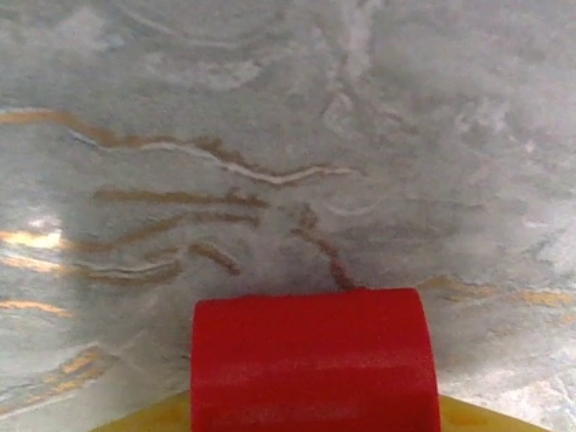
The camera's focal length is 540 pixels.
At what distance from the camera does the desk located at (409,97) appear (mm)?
~70 millimetres.
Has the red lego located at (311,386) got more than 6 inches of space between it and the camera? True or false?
False.
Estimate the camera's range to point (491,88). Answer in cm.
~7.0 centimetres.
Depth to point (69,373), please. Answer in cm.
~8.6 centimetres.
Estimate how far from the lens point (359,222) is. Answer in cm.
~7.8 centimetres.
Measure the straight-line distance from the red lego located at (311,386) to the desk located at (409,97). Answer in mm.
~39 millimetres.
